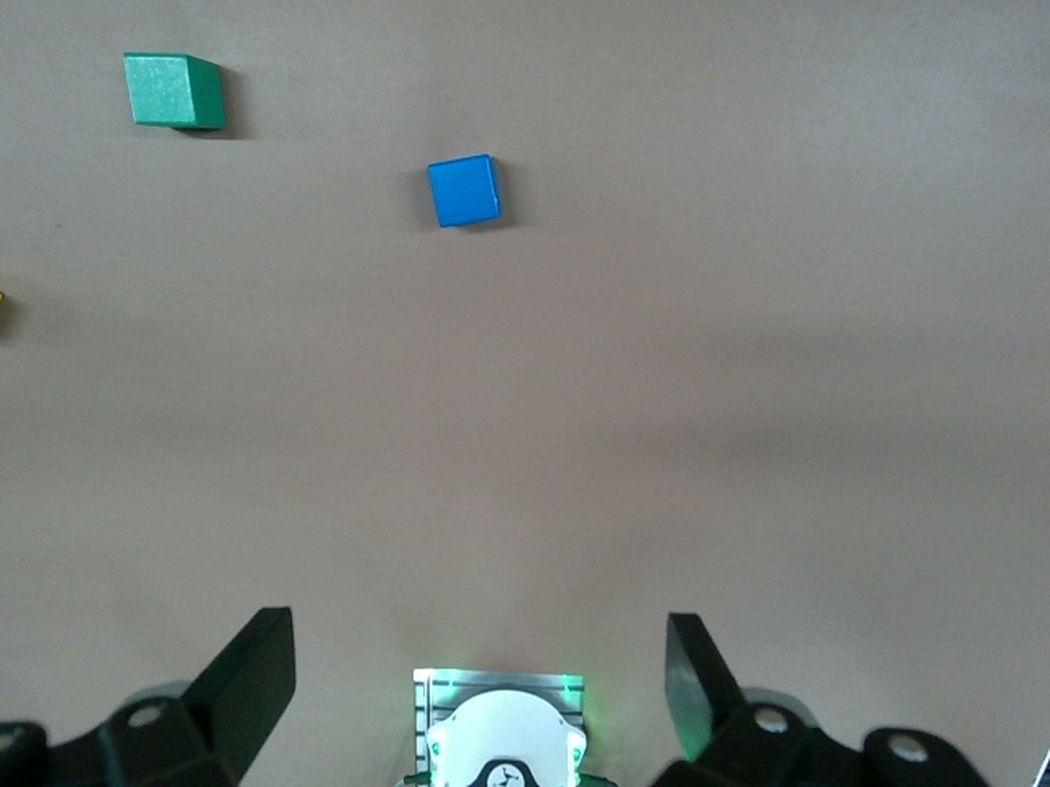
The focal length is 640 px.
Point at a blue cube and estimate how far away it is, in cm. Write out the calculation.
Position in the image: (465, 192)
Edges: (459, 157), (470, 225)
Size in the image = √((470 − 459)² + (225 − 157)²) = 69 px
Actual size ≈ 5.3 cm
Depth = focal length × actual size / size in the image = 640 × 5.3 / 69 = 49.2 cm
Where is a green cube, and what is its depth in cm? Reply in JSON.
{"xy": [169, 90], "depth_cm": 47.7}
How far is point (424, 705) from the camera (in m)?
0.741
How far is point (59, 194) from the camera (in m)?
0.550
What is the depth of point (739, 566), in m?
0.676
